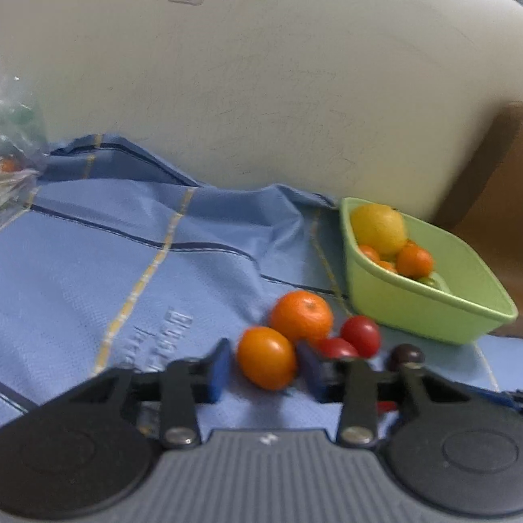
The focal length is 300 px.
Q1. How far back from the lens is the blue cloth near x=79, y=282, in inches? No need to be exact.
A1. About 7 inches.

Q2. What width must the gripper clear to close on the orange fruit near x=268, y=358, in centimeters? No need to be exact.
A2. About 3 centimeters.

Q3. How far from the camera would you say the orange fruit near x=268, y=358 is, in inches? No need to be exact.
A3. About 6 inches.

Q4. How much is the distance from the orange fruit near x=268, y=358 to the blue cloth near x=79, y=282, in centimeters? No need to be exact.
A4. About 13 centimeters.

